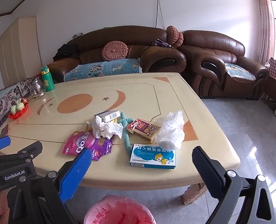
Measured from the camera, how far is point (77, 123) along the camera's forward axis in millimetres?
450

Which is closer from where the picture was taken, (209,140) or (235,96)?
(209,140)

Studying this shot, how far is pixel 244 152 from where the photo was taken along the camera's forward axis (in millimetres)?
716

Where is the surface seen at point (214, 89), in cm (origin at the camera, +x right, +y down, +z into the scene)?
(95.7, -29.0, 132.5)

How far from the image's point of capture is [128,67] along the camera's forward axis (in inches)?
48.90

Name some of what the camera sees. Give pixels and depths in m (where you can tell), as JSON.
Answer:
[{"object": "blue medicine box", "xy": [153, 156], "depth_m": 0.291}, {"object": "clear plastic bag", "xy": [170, 130]}, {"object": "pink liner", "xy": [120, 222]}, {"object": "pink-purple snack bag", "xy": [86, 143], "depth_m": 0.336}, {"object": "red-brown box", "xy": [144, 129], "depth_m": 0.375}]

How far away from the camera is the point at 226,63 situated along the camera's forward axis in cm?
137.5

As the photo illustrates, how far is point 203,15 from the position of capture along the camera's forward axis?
1417mm

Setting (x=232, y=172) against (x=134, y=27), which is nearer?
(x=232, y=172)

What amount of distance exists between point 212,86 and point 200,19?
1.282m

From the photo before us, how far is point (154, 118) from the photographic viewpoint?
44.7 cm

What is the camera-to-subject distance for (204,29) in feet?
5.138

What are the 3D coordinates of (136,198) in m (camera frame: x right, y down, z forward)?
(-0.014, 0.497, 0.591)

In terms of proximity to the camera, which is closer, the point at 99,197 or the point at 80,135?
the point at 80,135

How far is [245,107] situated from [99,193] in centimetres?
190.6

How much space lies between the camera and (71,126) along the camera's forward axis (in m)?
0.439

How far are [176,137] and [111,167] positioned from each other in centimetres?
18.2

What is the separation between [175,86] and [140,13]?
1703 mm
